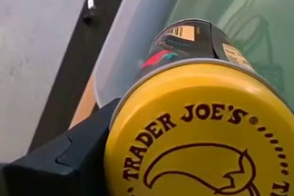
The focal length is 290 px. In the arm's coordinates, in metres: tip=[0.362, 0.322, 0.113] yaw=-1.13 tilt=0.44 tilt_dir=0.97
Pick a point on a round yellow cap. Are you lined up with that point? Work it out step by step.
Round yellow cap: pixel (207, 153)
Where the gripper would land: (185, 113)
Offset right in the image ≈ 0.011 m
Offset up in the image ≈ -0.002 m
Image right, in the arm's axes = (cos(yaw), sin(yaw)) = (cos(-1.13), sin(-1.13)) = (0.427, -0.904)
Image up, in the arm's axes = (-sin(yaw), cos(yaw)) = (0.904, 0.427)
Move = offset right · image right + offset up · image up = 0.011 · (0.427, -0.904) + (-0.002) · (0.904, 0.427) = (0.003, -0.011) m
New position = tip + move = (0.362, 0.322) + (0.003, -0.011) = (0.365, 0.311) m
Distance to move = √(0.003² + (-0.011)²) = 0.011 m
Lined up (within 0.02 m)? 0.011 < 0.02, so yes
